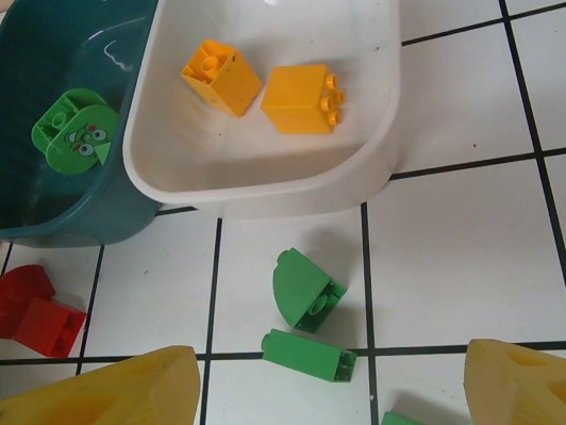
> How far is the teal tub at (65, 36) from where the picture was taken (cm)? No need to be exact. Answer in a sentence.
Along the camera's viewing axis, the teal tub at (65, 36) is 39 cm out.
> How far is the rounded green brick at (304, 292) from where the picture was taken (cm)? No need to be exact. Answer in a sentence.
Along the camera's viewing axis, the rounded green brick at (304, 292) is 21 cm out.
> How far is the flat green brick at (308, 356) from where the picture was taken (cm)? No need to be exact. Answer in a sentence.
Along the camera's viewing axis, the flat green brick at (308, 356) is 20 cm out.
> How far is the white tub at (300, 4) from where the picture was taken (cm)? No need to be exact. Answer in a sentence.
Along the camera's viewing axis, the white tub at (300, 4) is 33 cm out.
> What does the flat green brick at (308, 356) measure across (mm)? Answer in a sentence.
Measured across, the flat green brick at (308, 356) comes to 16 mm.
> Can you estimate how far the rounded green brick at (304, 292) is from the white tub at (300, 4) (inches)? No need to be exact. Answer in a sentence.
Measured point to point, the white tub at (300, 4) and the rounded green brick at (304, 292) are 9 in apart.
